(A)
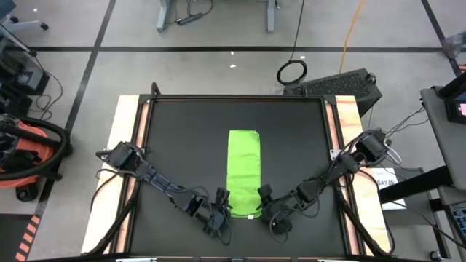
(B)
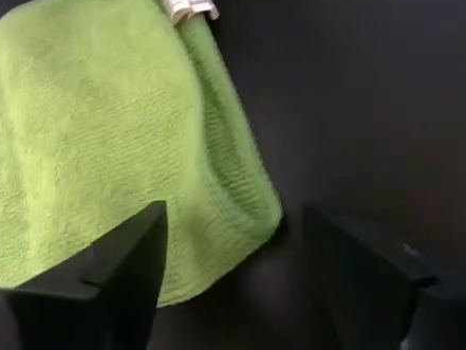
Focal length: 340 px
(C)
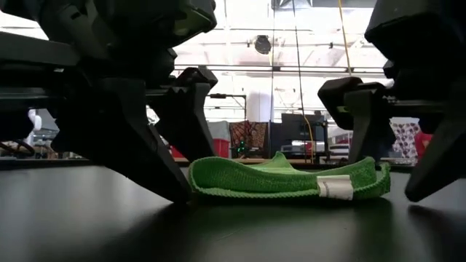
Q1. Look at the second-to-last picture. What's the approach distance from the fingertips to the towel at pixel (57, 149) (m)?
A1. 0.026 m

